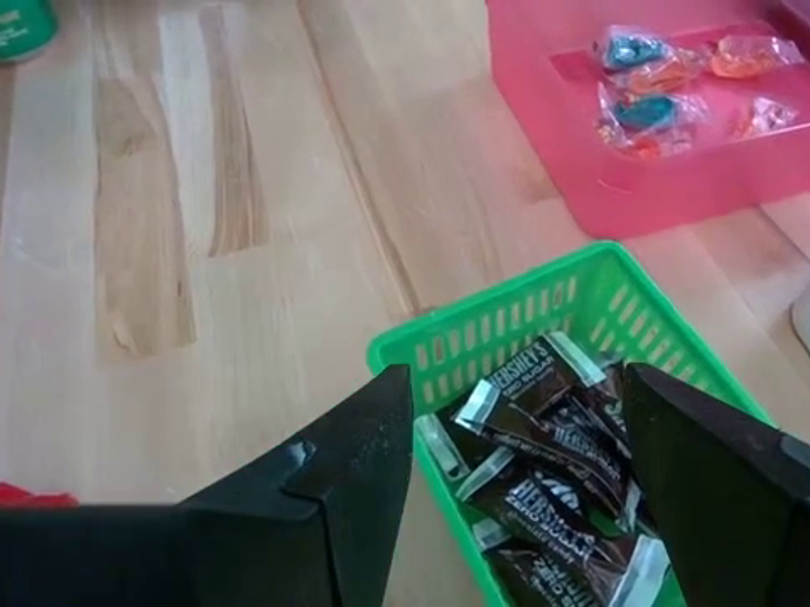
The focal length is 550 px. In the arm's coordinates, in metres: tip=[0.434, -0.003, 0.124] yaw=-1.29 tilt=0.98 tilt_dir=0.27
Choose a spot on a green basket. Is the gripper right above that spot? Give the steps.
Green basket: at (591, 295)
Where the gripper would land: (504, 525)
Gap right in the picture ≈ 0.040 m
Gap up in the picture ≈ 0.094 m
Picture right, in the arm's axes = (cos(yaw), sin(yaw)) = (cos(-1.29), sin(-1.29)) = (0.277, -0.961)
Picture up, in the arm's axes = (-sin(yaw), cos(yaw)) = (0.961, 0.277)
Move = gap right · picture right + gap up · picture up = 0.040 · (0.277, -0.961) + 0.094 · (0.961, 0.277) = (0.101, -0.012) m
Target = tip + move = (0.434, -0.003) + (0.101, -0.012) = (0.535, -0.015) m
Distance to move = √(0.101² + (-0.012)²) = 0.102 m
Lined up (within 0.02 m)? 0.102 ≥ 0.02, so no
